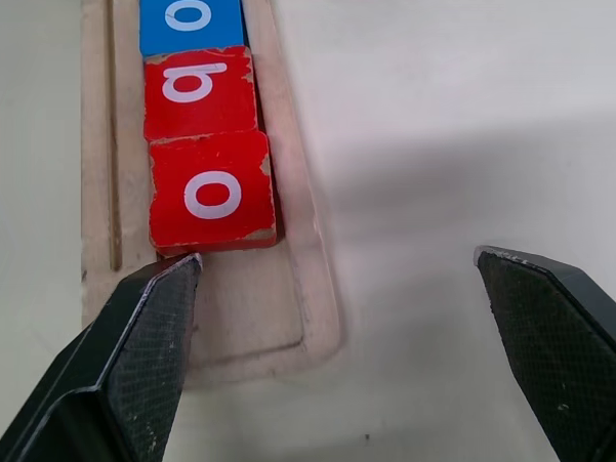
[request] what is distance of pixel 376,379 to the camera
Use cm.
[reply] About 9.6 cm from the camera.
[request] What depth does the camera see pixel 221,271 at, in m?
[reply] Close to 0.102 m.
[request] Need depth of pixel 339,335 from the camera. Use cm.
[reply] Depth: 9.8 cm.
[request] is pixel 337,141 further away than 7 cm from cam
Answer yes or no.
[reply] Yes.
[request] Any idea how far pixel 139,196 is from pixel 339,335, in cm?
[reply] Roughly 6.3 cm in a straight line.
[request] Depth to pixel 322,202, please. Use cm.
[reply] Roughly 11.3 cm from the viewpoint.
